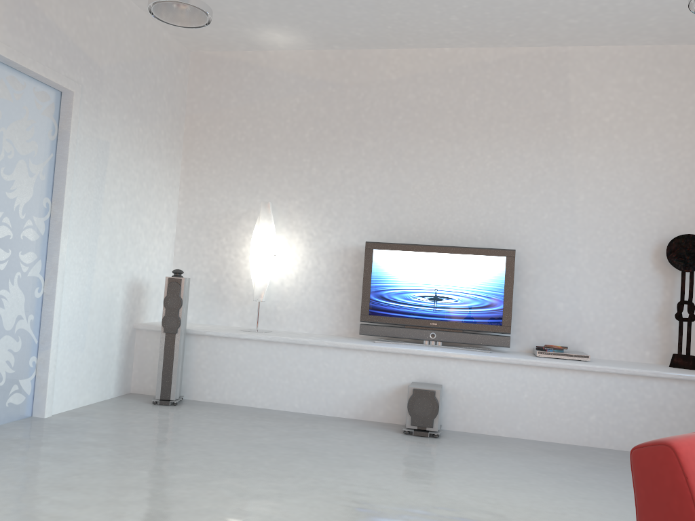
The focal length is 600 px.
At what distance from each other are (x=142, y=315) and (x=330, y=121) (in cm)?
264

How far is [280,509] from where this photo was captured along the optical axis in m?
3.02

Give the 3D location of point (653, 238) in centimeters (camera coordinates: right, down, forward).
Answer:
(272, -20, 534)

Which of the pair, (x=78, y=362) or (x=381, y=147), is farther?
(x=381, y=147)

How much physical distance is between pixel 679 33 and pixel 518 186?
183 centimetres

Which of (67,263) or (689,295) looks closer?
(67,263)

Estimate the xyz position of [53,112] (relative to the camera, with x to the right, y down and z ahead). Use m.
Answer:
(-2.22, -1.11, 4.54)

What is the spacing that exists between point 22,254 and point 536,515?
12.4 ft

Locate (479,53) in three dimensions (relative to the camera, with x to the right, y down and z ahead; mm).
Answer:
(1260, -1980, 5746)

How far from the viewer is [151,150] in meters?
5.75

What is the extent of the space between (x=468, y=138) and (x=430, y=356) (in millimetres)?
2124

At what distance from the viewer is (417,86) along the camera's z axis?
586 centimetres

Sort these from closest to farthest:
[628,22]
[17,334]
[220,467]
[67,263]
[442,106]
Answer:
1. [220,467]
2. [17,334]
3. [67,263]
4. [628,22]
5. [442,106]

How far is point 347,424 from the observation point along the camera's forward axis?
4.98 metres

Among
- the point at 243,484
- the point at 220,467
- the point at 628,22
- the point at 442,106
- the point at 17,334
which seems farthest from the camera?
the point at 442,106

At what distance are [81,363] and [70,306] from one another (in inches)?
19.8

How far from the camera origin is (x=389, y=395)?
514 cm

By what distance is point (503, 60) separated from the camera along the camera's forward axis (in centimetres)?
570

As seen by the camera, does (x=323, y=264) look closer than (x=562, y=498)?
No

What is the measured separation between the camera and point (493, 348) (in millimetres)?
5566

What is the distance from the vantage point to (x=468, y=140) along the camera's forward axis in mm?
5720

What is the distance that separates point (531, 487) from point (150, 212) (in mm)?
4127

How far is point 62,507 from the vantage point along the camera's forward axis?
285 centimetres
